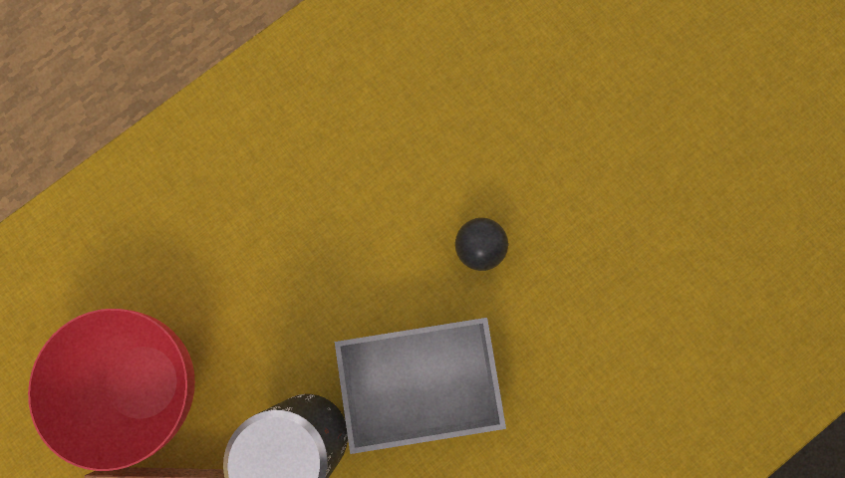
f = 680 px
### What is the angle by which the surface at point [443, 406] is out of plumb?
90°

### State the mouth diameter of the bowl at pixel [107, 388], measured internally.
113 mm

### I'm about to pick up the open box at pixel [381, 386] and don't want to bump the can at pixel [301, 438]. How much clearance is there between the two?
5 mm

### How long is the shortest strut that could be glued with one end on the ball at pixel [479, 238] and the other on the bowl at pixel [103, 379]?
219 mm

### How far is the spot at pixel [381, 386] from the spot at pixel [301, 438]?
127 mm

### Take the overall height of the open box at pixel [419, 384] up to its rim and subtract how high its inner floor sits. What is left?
40 mm

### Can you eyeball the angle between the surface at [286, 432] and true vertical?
90°

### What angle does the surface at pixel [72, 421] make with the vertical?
26°

